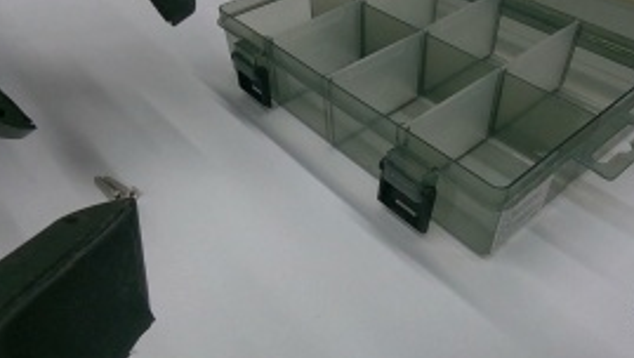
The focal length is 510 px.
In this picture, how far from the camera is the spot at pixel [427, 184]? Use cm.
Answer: ~19.6 cm.
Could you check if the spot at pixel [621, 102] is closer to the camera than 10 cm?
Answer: No.
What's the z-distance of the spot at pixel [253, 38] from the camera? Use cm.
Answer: ~26.5 cm.
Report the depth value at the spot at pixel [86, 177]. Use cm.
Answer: ~25.8 cm.
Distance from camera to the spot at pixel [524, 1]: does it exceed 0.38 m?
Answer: No.
